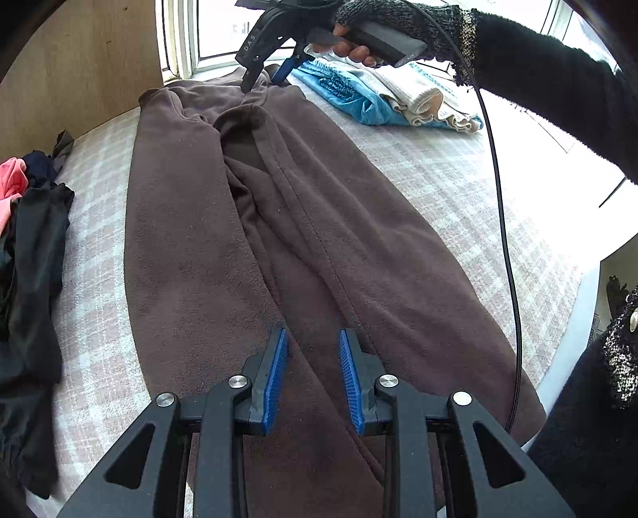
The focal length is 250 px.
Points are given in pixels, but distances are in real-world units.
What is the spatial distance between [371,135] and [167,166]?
0.822 feet

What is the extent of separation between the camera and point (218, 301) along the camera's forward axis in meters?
0.133

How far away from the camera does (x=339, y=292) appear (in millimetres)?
144

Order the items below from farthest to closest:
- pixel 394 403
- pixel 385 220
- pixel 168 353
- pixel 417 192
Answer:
pixel 417 192 > pixel 385 220 > pixel 168 353 > pixel 394 403

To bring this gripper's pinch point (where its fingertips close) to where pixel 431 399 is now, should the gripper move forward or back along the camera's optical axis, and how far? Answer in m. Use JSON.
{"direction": "back", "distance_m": 0.062}

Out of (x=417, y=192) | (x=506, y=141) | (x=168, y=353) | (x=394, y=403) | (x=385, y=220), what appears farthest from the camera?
(x=506, y=141)

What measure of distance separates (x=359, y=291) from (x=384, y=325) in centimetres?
2.5

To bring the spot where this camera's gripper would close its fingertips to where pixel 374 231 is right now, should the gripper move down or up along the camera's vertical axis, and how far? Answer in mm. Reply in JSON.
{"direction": "up", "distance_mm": 61}

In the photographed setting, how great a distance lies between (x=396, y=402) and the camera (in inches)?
2.58

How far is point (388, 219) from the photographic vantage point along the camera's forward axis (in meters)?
0.171

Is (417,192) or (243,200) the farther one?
(417,192)

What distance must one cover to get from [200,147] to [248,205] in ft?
0.271

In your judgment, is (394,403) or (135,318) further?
(135,318)

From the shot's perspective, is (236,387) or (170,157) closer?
(236,387)

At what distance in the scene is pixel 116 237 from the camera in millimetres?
169

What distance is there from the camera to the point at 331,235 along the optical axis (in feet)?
0.517

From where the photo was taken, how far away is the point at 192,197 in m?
0.161

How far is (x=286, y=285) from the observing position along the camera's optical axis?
0.152 meters

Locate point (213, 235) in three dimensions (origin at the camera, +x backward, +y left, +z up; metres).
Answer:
(-0.150, 0.066, 0.022)

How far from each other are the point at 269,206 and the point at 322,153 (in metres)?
0.077

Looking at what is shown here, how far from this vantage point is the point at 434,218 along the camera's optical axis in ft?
0.738

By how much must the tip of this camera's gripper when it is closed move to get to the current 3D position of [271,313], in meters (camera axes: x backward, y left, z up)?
(0.000, 0.023, 0.011)

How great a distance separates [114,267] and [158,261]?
6.7 cm

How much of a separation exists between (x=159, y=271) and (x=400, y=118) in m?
0.350

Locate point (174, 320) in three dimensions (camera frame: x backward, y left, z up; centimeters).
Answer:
(-12.4, 8.1, -2.9)

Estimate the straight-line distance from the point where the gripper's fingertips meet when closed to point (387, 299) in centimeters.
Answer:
4.8

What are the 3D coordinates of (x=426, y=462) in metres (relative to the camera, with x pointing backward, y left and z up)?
(-0.041, -0.027, -0.047)
